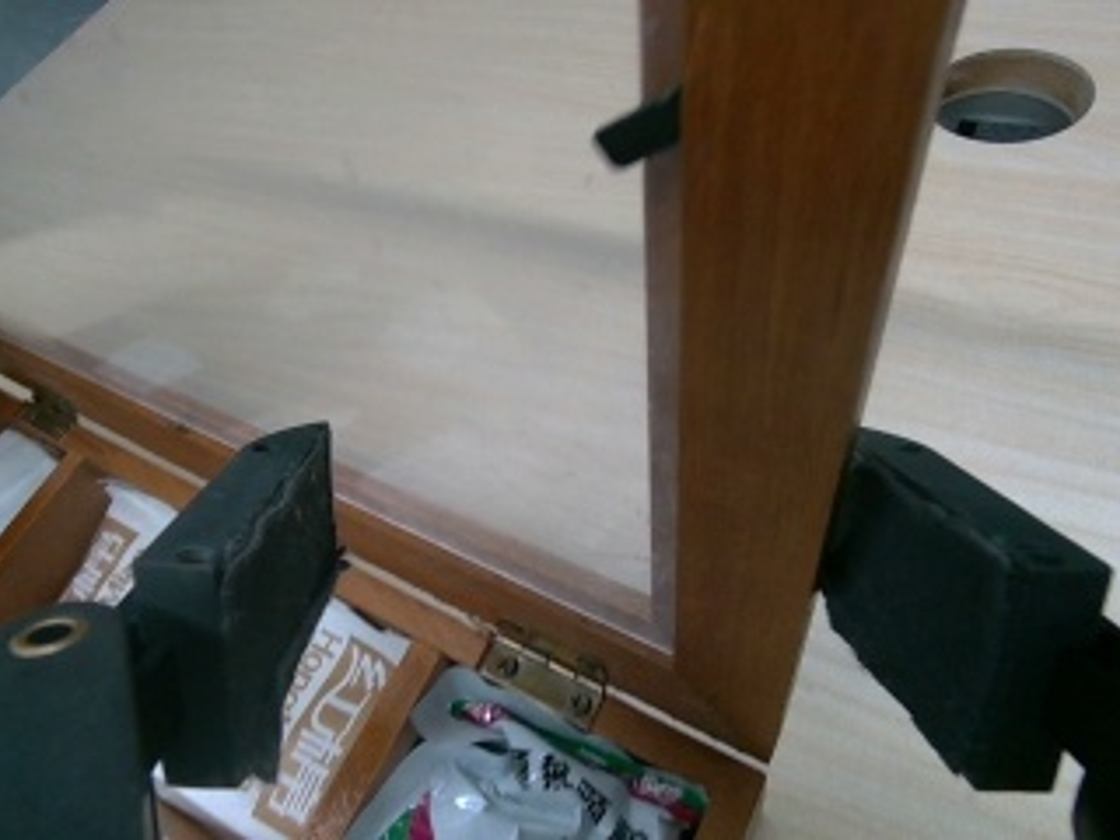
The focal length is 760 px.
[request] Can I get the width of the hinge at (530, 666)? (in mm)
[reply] 10
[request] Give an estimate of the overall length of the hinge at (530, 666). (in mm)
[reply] 24
